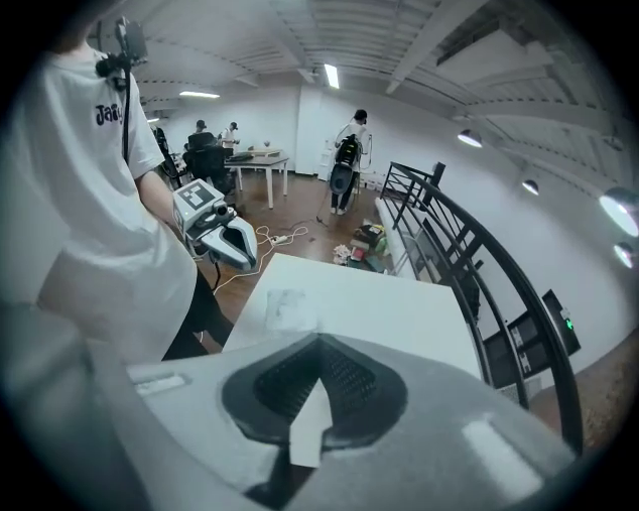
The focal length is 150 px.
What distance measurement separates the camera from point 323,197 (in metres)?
3.329

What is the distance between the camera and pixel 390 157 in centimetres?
360.8

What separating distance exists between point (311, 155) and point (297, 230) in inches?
124.94

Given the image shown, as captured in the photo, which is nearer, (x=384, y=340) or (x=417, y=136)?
(x=384, y=340)

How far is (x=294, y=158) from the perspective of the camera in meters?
4.278

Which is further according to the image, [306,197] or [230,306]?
[306,197]

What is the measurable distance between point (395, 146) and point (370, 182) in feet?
4.156

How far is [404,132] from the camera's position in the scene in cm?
306.8

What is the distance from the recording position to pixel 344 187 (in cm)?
219.0

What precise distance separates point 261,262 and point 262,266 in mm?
64

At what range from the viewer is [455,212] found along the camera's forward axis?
94.2 cm

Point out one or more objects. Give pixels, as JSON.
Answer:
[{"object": "black railing", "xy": [472, 270]}]

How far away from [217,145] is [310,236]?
5.517 ft

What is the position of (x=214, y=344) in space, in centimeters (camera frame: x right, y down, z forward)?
(-86.6, 72.7, 99.8)

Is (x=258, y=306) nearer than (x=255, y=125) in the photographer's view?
Yes

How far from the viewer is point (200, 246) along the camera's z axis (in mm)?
246

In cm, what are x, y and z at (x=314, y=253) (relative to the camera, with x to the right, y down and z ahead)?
(-5.7, -2.5, 188.5)

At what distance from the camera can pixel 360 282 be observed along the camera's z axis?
1.819ft
